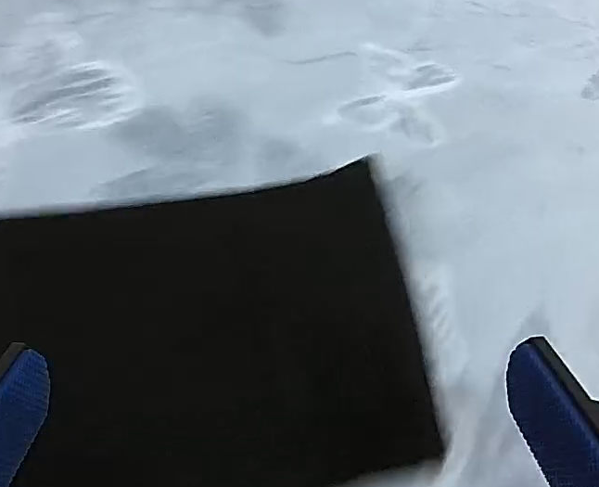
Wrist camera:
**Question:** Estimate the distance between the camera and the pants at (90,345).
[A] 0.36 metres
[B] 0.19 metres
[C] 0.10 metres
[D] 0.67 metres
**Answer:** [B]

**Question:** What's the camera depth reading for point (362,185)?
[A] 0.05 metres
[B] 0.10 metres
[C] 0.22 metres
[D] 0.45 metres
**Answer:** [C]

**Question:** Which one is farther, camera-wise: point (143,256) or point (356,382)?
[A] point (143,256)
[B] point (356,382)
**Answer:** [A]

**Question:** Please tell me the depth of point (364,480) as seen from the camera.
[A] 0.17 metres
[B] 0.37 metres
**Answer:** [A]

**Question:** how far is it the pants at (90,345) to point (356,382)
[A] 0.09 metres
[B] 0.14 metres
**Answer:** [A]

